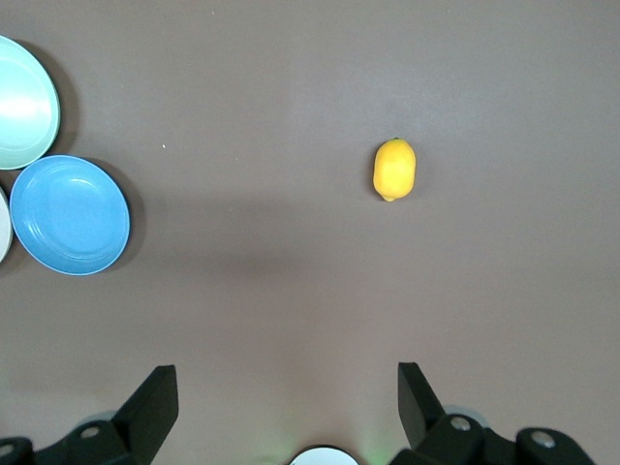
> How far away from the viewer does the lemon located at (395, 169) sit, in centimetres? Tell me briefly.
In camera coordinates, the lemon located at (395, 169) has a depth of 53.0cm.
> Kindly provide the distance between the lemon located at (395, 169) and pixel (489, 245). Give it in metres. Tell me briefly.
The vector from the lemon located at (395, 169) to pixel (489, 245) has a length of 0.215m.
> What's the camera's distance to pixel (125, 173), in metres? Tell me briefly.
From where the picture was taken, pixel (125, 173) is about 0.608m away.
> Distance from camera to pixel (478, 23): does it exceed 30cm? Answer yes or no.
yes
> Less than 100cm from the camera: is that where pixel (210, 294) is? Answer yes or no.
yes
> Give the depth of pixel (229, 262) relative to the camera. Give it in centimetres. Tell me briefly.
In this image, the depth of pixel (229, 262) is roughly 63.2cm.
